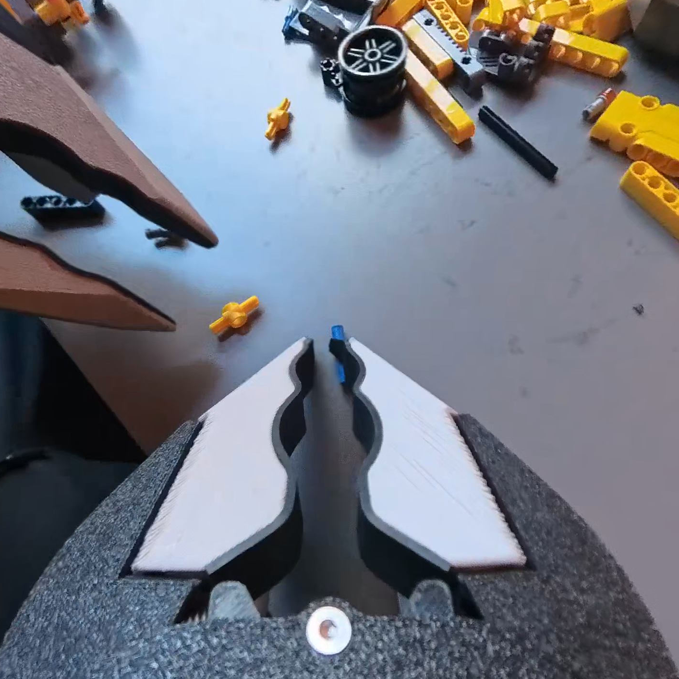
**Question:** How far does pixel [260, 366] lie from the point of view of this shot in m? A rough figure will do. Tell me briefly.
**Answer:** Around 0.16 meters.

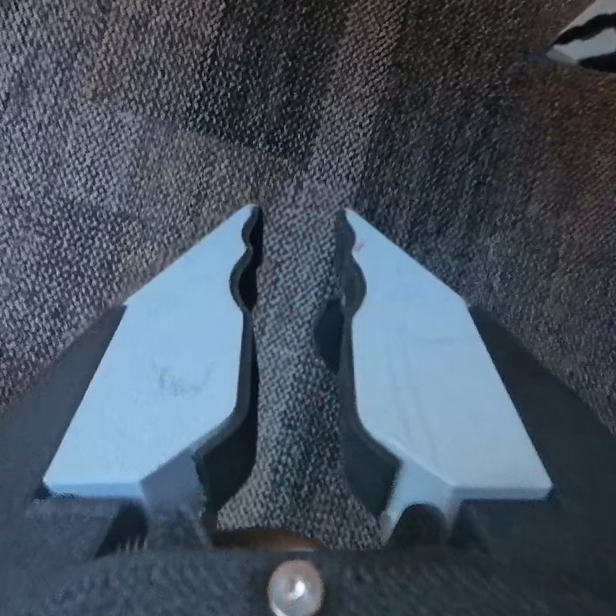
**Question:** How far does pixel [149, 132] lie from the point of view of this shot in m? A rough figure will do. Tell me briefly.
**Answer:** Around 0.49 meters.

